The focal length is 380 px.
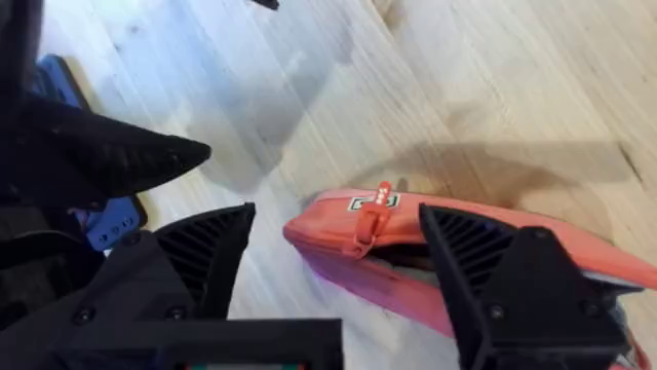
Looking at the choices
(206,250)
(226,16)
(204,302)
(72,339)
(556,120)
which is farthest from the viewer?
(226,16)

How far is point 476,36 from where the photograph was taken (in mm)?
282

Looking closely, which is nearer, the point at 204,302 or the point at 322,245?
the point at 204,302

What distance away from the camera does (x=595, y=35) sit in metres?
0.262

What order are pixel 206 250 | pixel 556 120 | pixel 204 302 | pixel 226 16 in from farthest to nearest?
pixel 226 16 > pixel 556 120 > pixel 206 250 > pixel 204 302

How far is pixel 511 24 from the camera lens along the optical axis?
0.903ft

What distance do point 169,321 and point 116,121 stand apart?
148mm

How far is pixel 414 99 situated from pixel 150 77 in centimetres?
25.2

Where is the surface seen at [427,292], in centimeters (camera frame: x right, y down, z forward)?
(5.7, 6.8, 22.6)

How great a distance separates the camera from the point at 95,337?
0.323ft

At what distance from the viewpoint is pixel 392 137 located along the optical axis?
0.998ft

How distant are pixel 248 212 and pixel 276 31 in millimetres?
205

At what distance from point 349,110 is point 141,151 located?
0.538 feet

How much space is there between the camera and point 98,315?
4.20 inches

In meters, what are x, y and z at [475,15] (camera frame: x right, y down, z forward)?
(0.107, -0.123, 0.281)

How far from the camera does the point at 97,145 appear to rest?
197mm

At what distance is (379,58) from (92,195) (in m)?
0.222

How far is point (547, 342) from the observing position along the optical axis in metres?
0.098

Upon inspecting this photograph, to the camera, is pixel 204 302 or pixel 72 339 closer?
pixel 72 339

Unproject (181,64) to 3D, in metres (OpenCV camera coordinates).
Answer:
(-0.142, -0.108, 0.353)

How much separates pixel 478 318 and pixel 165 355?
0.084m

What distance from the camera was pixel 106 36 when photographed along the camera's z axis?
37.4 cm

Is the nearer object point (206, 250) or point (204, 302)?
point (204, 302)
